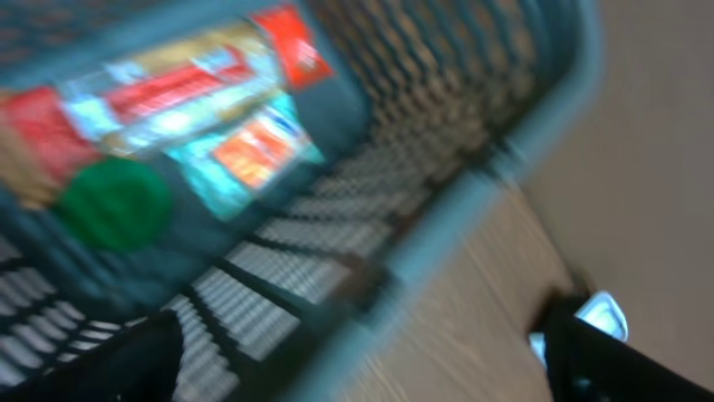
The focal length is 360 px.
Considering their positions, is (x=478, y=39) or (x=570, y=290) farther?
(x=570, y=290)

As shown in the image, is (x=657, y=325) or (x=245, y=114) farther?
(x=657, y=325)

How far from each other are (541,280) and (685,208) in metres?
0.229

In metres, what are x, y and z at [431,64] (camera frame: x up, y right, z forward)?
(0.133, 0.070, 0.349)

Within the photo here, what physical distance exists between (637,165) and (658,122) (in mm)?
66

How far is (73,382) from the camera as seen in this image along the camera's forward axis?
0.062 metres

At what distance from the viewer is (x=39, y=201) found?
28.1cm

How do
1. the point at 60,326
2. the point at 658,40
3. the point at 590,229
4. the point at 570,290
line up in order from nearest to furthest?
the point at 60,326 < the point at 658,40 < the point at 590,229 < the point at 570,290

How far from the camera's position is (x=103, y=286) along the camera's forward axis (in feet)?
0.992

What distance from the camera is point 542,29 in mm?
261

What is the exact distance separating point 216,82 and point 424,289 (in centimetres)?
36.5

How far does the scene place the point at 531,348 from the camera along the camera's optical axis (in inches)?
23.25

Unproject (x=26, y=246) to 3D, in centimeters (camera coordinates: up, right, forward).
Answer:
(-3.4, -26.1, 28.2)

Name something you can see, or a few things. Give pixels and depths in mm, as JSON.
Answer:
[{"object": "teal-and-orange packet", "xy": [251, 158], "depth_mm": 365}, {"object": "red-and-white packet", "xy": [169, 83], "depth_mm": 321}]

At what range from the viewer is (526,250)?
61.1cm

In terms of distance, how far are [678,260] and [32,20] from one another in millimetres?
764

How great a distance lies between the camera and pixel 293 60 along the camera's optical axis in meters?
0.396

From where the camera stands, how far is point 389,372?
46.6 cm
